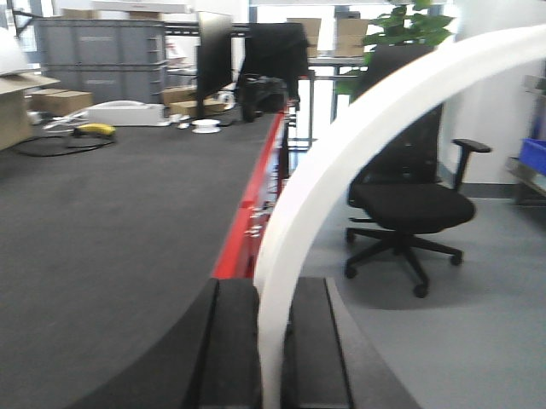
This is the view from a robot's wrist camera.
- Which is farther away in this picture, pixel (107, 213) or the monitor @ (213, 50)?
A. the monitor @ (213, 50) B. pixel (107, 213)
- A
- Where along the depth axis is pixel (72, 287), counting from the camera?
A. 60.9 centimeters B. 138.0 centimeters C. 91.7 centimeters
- A
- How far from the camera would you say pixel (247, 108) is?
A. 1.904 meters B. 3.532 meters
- A
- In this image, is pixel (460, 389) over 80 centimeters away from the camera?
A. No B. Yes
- B
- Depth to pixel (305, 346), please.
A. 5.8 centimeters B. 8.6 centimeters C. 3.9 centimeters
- B
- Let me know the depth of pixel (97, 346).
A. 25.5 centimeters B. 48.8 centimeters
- B
